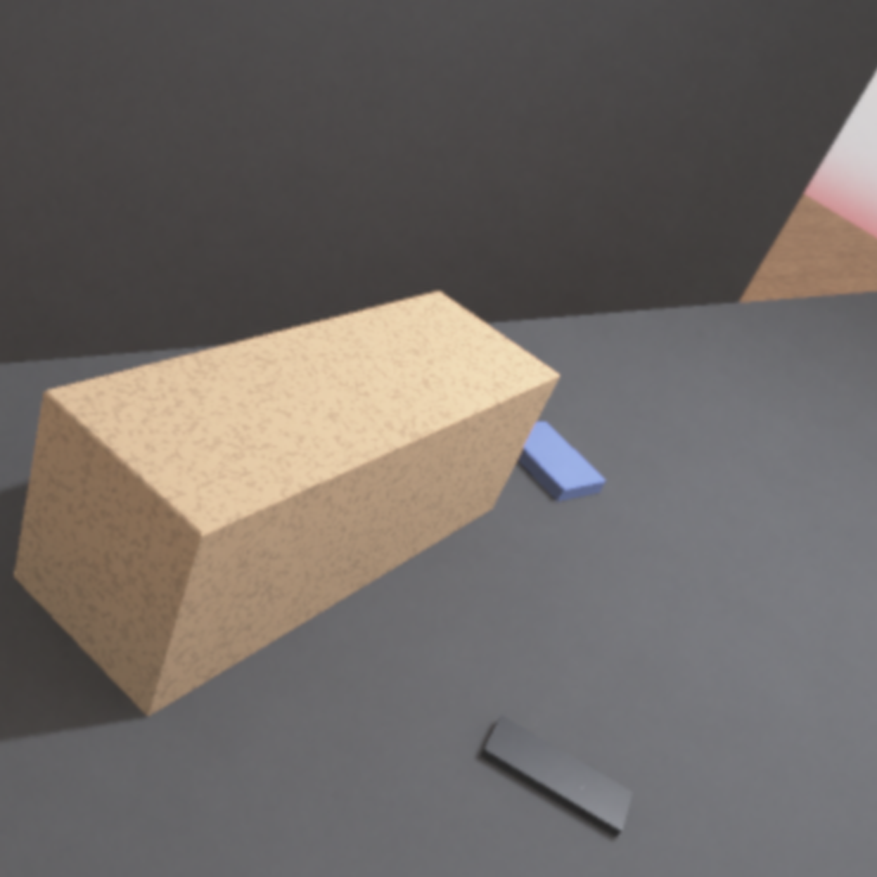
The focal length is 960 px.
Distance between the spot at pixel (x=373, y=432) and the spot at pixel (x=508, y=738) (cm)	14.0
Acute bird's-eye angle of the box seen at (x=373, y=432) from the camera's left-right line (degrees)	52
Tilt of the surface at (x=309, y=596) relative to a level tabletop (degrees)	90
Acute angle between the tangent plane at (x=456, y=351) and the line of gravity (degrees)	90
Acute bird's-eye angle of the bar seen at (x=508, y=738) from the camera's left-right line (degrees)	23
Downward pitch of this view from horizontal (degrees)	31
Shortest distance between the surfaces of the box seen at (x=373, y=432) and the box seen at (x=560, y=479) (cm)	5.0
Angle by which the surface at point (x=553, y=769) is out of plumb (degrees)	90
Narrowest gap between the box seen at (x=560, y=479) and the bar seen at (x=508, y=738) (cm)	18.4
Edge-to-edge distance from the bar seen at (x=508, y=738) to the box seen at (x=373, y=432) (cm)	8.8
